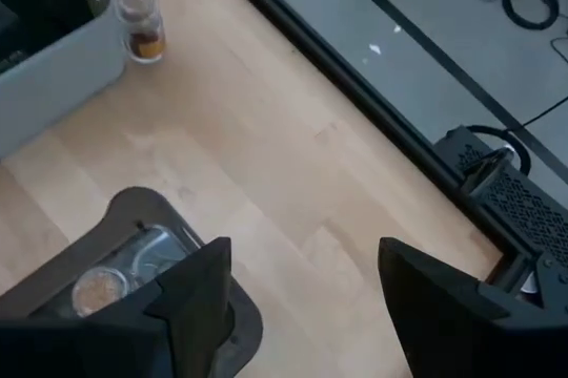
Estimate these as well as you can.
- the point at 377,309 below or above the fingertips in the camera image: below
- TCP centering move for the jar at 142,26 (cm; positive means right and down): -12.8, -8.8
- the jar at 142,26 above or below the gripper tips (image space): above
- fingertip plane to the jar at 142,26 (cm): 24.0
